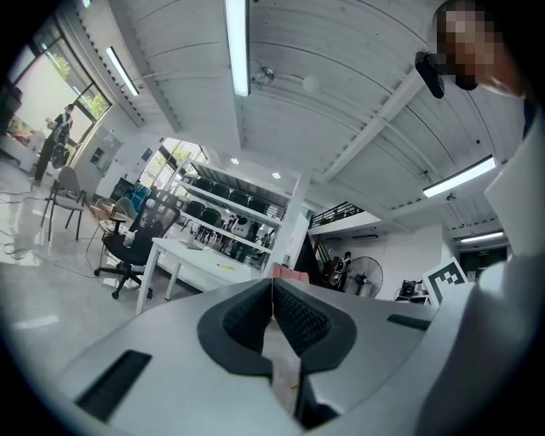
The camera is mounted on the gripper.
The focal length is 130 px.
Query: So is the surface at column 348, row 174 further from the camera than 1 metre, would you say? Reply YES or NO.
Result: YES
Query: So is the surface at column 360, row 140 further from the camera than 1 metre, would you say? Reply YES or NO.
Result: YES
Query: So is the surface at column 303, row 125 further from the camera than 1 metre, would you say? Reply YES or NO.
Result: YES
